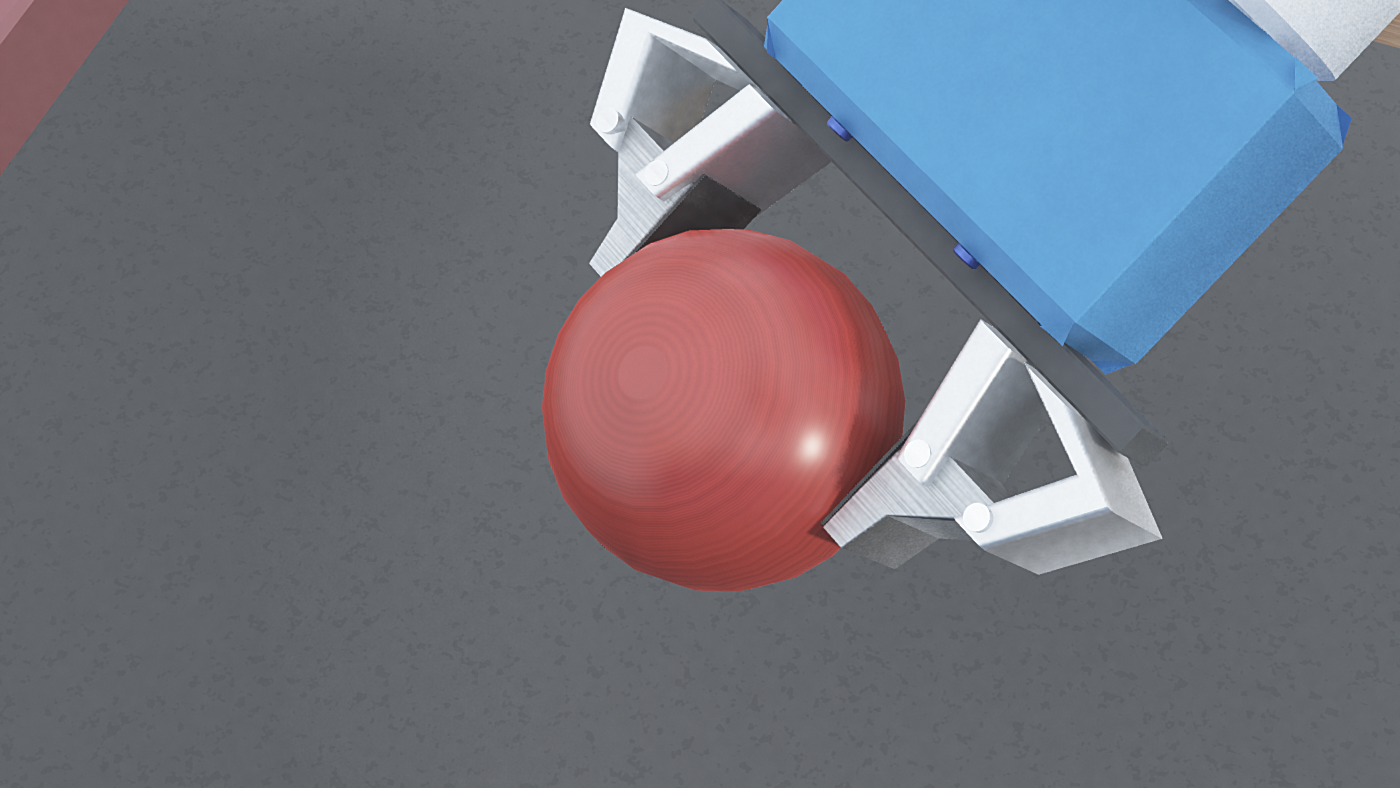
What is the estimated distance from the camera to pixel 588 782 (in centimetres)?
52.8

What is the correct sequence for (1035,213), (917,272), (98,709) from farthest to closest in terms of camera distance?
(917,272), (98,709), (1035,213)

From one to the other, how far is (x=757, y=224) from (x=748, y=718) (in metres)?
0.130

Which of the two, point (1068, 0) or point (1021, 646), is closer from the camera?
point (1068, 0)

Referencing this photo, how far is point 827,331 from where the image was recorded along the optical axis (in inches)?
17.12

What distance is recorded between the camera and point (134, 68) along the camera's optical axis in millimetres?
644

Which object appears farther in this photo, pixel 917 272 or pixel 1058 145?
pixel 917 272

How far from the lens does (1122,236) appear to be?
1.375 feet

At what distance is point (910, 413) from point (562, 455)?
0.503 ft

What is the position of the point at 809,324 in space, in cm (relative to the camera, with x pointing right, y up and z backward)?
(1.8, 1.1, -43.3)

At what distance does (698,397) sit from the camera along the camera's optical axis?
0.428 m

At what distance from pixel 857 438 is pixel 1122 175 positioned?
0.197 feet

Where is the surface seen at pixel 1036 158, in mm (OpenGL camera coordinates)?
(54, 38, -429)

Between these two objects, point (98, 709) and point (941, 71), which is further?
point (98, 709)

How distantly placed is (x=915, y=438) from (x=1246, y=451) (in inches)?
6.63

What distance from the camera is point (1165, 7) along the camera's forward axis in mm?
424

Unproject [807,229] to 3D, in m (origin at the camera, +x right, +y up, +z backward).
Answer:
(0.025, 0.038, -0.613)

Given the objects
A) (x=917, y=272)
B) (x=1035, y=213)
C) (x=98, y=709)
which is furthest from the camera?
(x=917, y=272)

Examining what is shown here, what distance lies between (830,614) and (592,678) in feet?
0.167

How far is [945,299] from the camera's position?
23.66 inches

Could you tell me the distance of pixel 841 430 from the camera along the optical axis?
433 millimetres

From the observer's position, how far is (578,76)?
642 millimetres

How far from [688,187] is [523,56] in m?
0.192
